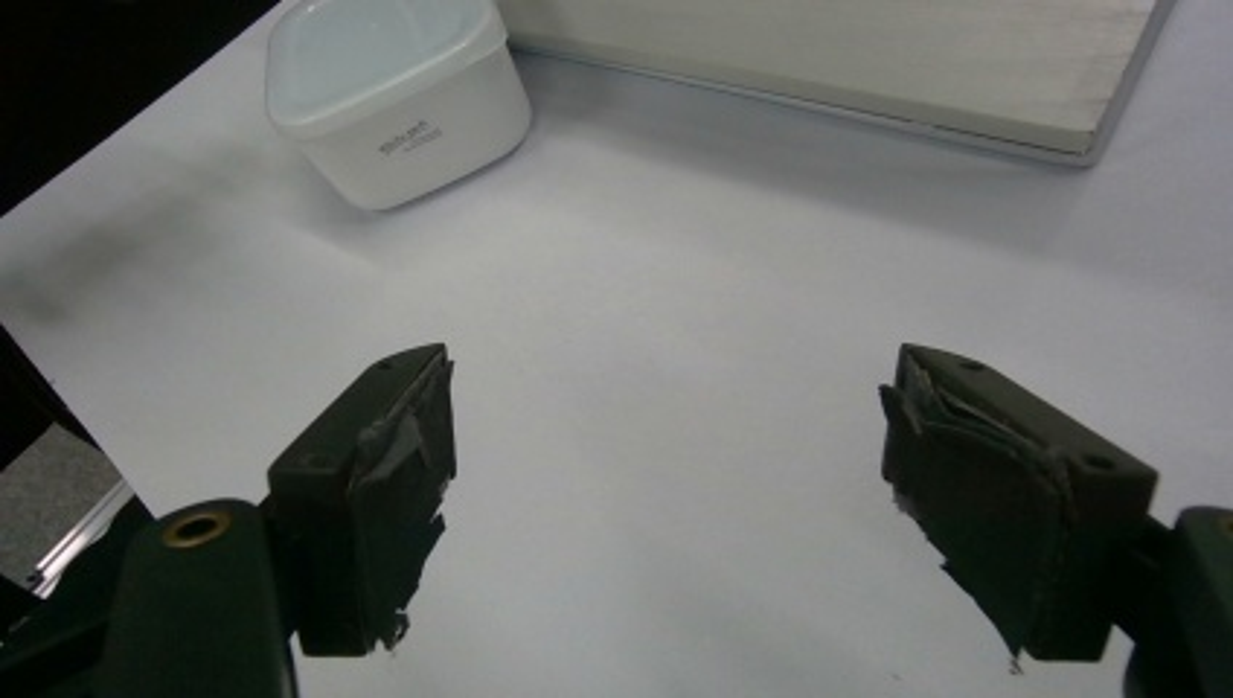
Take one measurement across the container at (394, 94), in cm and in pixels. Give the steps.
True size ≈ 11.6 cm
Opposite edges: (268, 104), (530, 104)
Size in the image = 530 − 268 = 262 px
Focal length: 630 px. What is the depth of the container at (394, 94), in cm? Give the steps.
Distance = focal length × true size ÷ size in the image = 630 × 11.6 ÷ 262 = 27.9 cm
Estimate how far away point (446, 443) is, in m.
0.09
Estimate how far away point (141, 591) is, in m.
0.06
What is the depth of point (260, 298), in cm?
30.8
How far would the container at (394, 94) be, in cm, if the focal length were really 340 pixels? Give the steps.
Distance = focal length × true size ÷ size in the image = 340 × 11.6 ÷ 262 = 15.1 cm
